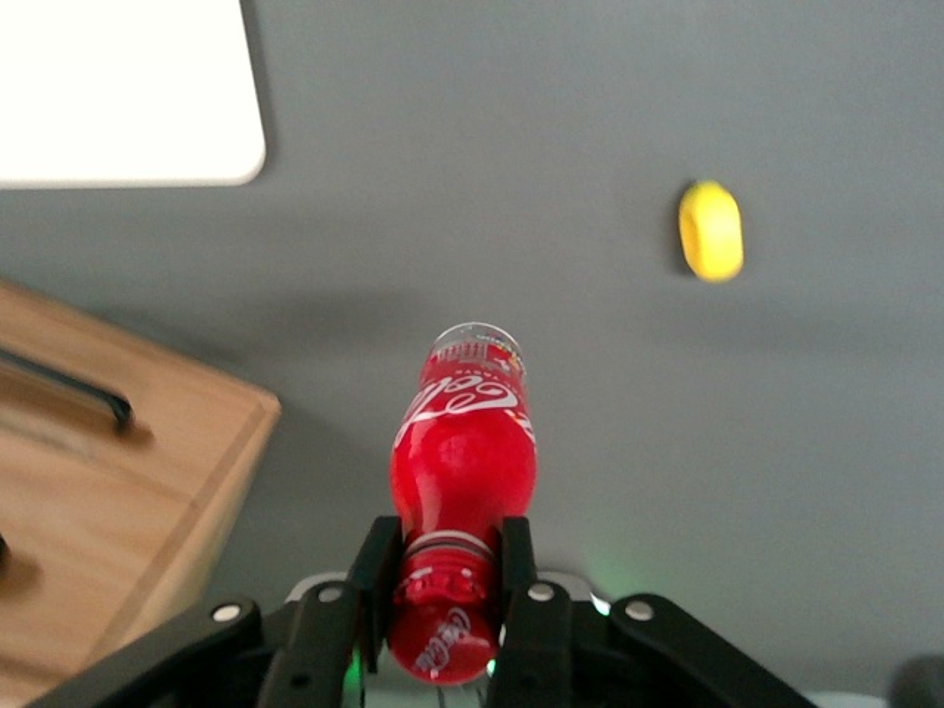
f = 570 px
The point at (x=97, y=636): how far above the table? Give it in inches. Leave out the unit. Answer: 11.0
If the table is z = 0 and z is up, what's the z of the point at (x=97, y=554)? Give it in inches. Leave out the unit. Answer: 9.1
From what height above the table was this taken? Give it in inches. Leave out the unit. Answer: 19.7
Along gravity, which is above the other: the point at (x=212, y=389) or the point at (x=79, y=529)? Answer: point at (x=79, y=529)
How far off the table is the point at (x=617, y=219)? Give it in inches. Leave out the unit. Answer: 0.0
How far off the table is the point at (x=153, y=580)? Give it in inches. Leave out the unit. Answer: 9.3
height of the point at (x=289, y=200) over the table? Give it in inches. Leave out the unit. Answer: 0.0
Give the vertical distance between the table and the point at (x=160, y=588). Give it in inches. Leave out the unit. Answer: 9.4
